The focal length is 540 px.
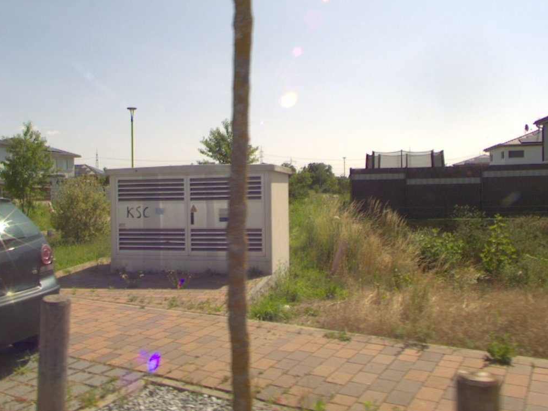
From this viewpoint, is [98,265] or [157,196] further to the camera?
[98,265]

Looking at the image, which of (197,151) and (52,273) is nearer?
(52,273)

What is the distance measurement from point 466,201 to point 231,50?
1884 centimetres

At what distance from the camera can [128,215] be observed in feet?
29.3

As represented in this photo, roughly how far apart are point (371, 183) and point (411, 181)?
1403mm

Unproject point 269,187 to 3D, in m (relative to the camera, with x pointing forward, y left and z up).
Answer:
(8.49, 0.09, 0.27)

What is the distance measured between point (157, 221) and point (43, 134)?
60.5 ft

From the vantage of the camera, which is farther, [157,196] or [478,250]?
[478,250]

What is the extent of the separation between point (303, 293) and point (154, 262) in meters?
2.61

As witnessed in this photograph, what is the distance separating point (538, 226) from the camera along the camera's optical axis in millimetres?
17486

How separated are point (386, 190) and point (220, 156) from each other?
32.3 ft

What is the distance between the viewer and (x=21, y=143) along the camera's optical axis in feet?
78.1

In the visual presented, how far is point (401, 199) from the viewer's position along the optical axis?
20.3m

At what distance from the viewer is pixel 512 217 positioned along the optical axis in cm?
1960

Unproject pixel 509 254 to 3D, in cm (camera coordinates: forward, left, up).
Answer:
(1449, -597, -119)

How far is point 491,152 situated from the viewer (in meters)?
74.1

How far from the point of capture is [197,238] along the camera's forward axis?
8.76 metres

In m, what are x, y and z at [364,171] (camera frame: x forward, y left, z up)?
(20.43, -3.31, 1.24)

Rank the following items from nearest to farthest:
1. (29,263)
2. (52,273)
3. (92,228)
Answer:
(29,263)
(52,273)
(92,228)

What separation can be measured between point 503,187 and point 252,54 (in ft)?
62.1

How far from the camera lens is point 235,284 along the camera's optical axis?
790cm

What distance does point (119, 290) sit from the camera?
756cm

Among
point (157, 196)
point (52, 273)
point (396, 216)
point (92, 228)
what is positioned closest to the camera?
point (52, 273)
